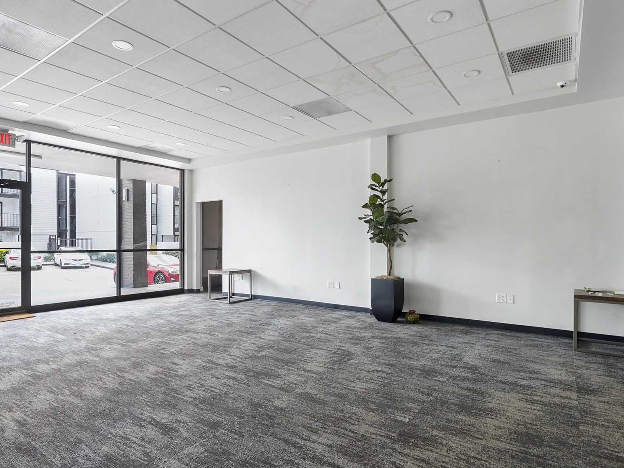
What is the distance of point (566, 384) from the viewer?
134 inches

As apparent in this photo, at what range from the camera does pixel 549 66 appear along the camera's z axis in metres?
4.14

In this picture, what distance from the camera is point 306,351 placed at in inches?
171

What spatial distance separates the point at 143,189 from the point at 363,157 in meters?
4.69

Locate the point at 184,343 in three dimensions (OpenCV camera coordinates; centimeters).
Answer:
(-151, 130, 459)

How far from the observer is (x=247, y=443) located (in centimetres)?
237

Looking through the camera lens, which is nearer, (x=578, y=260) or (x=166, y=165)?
(x=578, y=260)

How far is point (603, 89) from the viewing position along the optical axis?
4.52 metres

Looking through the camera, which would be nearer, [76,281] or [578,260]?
[578,260]

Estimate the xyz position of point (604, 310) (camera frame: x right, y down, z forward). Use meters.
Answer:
(3.43, 0.91, 4.76)

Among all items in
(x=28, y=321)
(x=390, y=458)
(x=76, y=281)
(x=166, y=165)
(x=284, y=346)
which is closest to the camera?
(x=390, y=458)

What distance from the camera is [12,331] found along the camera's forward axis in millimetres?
5139

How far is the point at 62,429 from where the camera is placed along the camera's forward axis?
8.21 feet

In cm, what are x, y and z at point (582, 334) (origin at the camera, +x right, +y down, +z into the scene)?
(327, 123, 490)

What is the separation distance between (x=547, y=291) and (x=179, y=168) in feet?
24.5

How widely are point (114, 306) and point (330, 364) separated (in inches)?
194

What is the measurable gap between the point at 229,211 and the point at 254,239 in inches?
36.6

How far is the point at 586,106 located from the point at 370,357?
13.1 ft

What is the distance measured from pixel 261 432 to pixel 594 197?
4716 millimetres

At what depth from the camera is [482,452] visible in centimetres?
230

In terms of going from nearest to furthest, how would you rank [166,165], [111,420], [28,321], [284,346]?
1. [111,420]
2. [284,346]
3. [28,321]
4. [166,165]

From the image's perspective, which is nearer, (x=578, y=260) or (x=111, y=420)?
(x=111, y=420)

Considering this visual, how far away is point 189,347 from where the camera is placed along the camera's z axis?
4.42 meters
